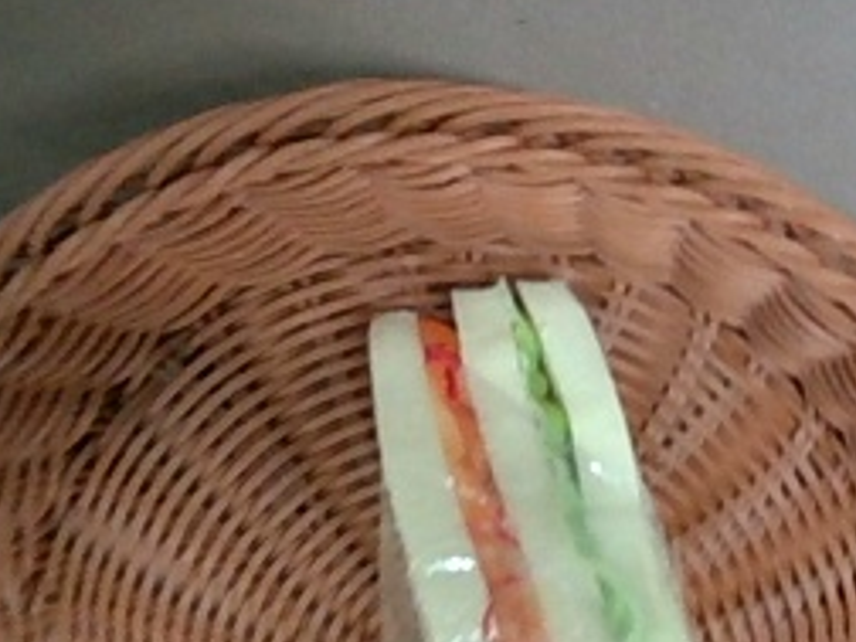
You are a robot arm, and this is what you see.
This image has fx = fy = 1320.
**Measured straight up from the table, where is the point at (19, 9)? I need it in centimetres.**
about 0.0 cm

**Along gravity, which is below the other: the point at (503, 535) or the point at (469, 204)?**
the point at (469, 204)

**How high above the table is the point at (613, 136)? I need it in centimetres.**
about 5.1 cm

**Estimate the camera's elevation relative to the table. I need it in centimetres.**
about 31.2 cm

